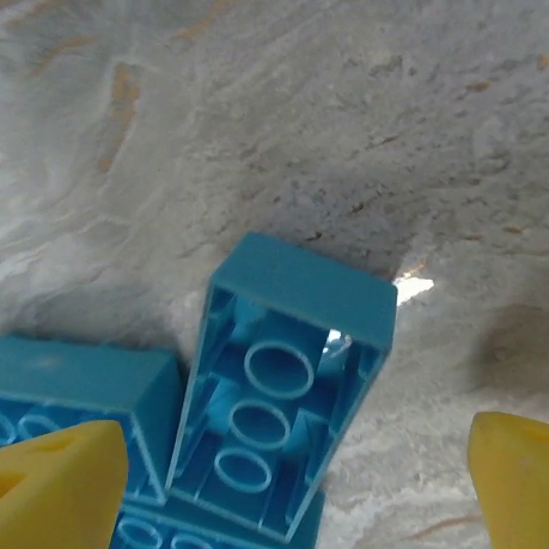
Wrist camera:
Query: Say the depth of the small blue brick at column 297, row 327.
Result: The small blue brick at column 297, row 327 lies at roughly 3.2 in from the camera.
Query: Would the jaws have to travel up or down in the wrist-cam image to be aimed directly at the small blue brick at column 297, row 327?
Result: To be aimed dead at the small blue brick at column 297, row 327, I should move in my camera view up.
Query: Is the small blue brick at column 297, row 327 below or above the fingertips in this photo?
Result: The small blue brick at column 297, row 327 appears above the fingertips in the photo.
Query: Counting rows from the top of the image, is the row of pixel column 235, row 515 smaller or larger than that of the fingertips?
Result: The row number is larger for pixel column 235, row 515.
